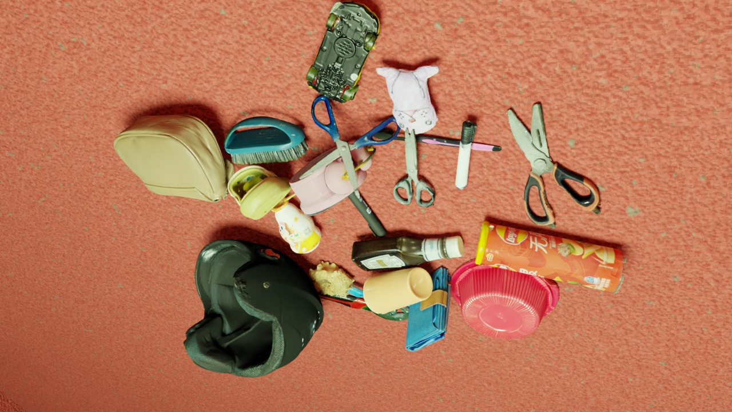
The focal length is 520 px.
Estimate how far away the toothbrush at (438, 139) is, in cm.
76.8
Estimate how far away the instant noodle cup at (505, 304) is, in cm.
94.1
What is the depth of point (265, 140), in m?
0.799
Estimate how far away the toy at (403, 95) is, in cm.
71.3
